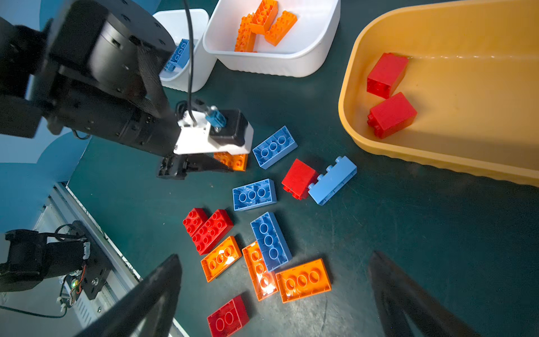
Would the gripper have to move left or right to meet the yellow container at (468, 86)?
right
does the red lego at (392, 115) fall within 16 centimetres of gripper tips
no
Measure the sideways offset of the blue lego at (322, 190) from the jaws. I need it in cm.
right: 6.7 centimetres
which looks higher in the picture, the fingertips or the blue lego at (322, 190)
the blue lego at (322, 190)
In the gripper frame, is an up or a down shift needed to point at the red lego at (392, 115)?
up
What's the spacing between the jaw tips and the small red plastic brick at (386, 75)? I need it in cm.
26.7 centimetres
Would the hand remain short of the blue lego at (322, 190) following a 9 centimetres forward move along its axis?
yes
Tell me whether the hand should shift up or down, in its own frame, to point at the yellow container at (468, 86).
up
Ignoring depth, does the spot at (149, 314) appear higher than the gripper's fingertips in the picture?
no
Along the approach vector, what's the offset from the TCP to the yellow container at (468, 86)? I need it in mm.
186 millimetres
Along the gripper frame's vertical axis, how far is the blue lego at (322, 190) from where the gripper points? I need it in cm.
down: 4.9 centimetres
